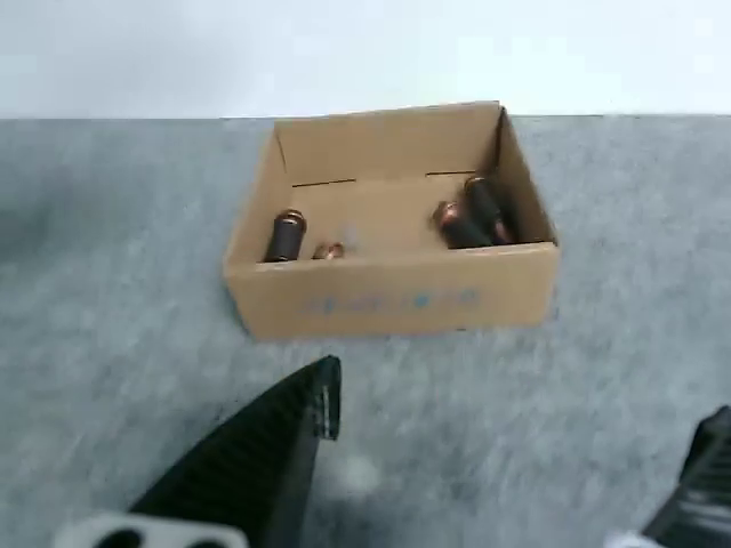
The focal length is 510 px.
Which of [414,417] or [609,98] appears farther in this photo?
[609,98]

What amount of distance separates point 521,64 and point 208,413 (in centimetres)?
34.4

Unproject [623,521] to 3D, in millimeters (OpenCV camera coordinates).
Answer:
(90, 91, 189)

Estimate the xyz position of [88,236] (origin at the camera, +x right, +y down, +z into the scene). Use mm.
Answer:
(-198, -26, 352)

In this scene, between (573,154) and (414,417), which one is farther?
(573,154)

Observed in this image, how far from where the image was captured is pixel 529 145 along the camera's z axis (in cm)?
39.4

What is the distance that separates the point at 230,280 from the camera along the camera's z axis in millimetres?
238

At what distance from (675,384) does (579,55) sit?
0.27m

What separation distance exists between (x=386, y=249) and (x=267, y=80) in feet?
0.76

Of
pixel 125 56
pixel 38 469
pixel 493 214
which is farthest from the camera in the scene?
pixel 125 56

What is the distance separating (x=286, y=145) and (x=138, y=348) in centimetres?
16.3

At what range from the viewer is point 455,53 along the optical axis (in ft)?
1.35

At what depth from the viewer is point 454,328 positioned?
26.1cm

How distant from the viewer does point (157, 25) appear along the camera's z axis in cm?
43.6

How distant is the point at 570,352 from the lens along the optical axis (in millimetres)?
247

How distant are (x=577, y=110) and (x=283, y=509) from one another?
0.42 meters

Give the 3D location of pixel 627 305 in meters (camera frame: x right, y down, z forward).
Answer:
(0.128, 0.016, 0.266)

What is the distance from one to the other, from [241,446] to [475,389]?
0.522ft

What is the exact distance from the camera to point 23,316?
0.30 meters

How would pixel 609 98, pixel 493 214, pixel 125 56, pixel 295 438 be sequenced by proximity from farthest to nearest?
pixel 125 56
pixel 609 98
pixel 493 214
pixel 295 438

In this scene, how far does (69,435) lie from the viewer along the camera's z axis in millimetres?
236

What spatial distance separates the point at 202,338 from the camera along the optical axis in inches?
10.78

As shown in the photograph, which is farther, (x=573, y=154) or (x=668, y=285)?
(x=573, y=154)
